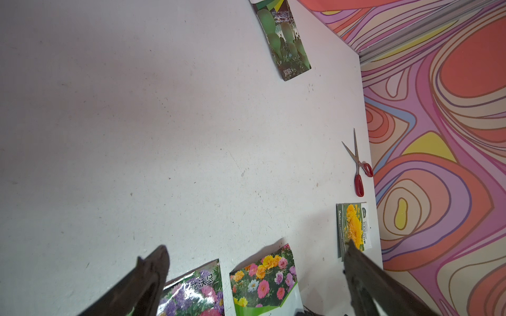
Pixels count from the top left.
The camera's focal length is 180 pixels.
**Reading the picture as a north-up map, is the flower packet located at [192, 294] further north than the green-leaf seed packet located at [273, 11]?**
No.

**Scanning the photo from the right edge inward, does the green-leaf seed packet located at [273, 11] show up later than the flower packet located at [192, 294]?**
No.

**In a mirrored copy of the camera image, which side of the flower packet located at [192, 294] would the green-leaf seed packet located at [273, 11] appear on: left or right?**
Left.

